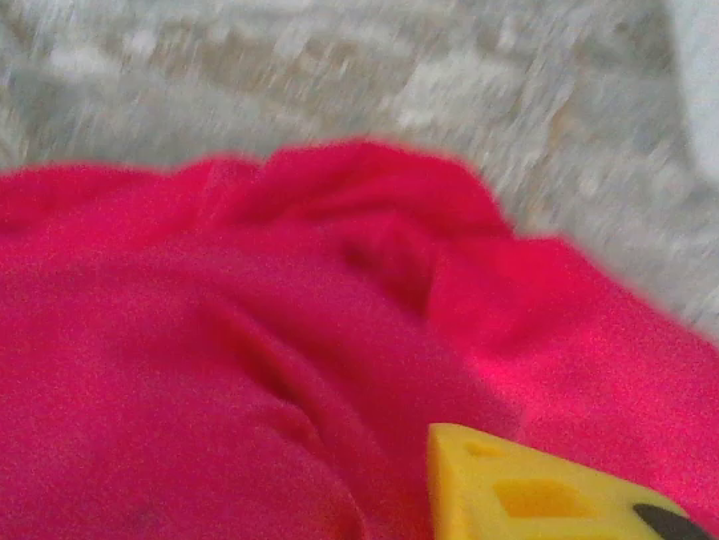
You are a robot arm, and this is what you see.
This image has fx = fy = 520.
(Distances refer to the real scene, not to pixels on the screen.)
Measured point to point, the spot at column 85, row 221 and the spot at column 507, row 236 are 7.1 inches apart.
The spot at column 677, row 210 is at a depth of 8.1 inches.
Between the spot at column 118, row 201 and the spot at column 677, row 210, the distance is 9.2 inches.
